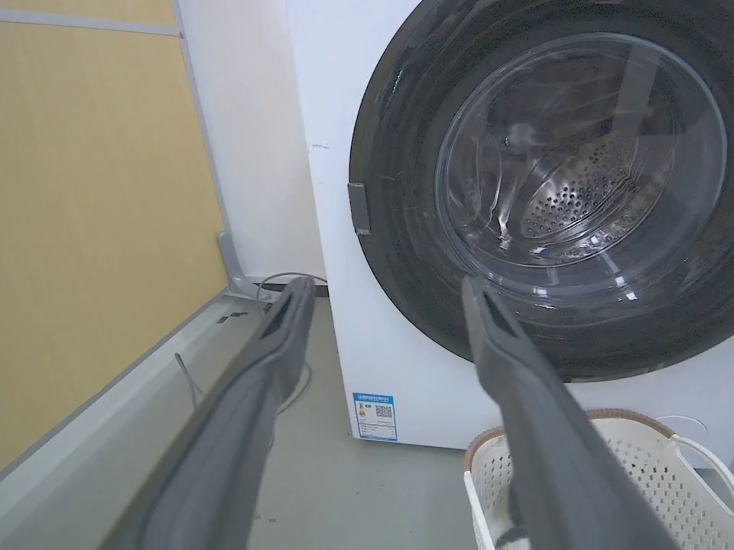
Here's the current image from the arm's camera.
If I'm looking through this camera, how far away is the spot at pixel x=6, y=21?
58.3 centimetres

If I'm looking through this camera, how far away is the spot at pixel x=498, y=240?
48.9 centimetres

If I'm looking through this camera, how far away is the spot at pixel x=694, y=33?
29.7 centimetres

